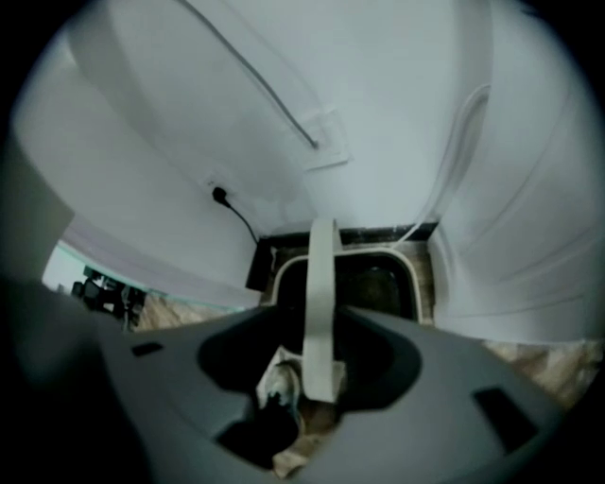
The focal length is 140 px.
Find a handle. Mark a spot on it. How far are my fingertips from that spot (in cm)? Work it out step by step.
Where the fingertips would meet: at (295, 306), depth ≈ 10.7 cm
Handle: at (322, 293), depth ≈ 9.5 cm
Forward = object depth − fingertip depth = 9.5 − 10.7 = -1.2 cm
Right of the fingertips ≈ 2.0 cm
Down from the fingertips ≈ -1.5 cm
Total distance = √(forward² + right² + down²) = √((-1.2)² + 2.0² + (-1.5)²) = 2.8 cm
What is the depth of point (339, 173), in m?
0.249
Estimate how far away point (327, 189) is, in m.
0.286
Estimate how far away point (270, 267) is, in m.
0.535
